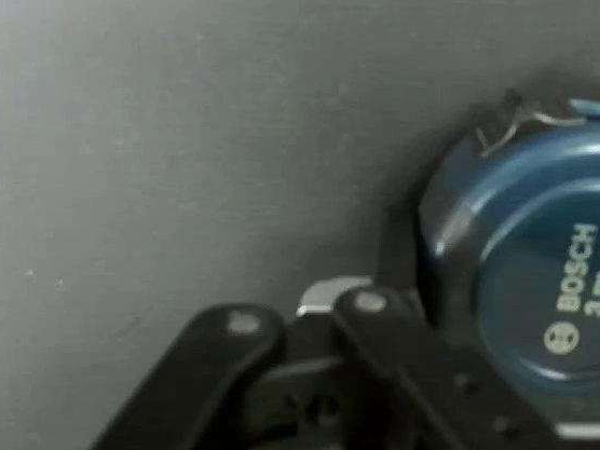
point-to-point distance point 327,222–the measuring tape located at 581,282: 5.8 cm
measured distance point 499,317 to point 310,207: 4.9 cm
depth at the measuring tape located at 581,282: 14.1 cm
dist point 459,142 to point 526,29: 2.8 cm
distance from camera to point 459,142: 16.8 cm
distance from point 219,53 to point 525,385: 8.9 cm
point 219,53 distance from viewpoint: 16.0 cm
point 526,29 distance from viewpoint: 15.8 cm
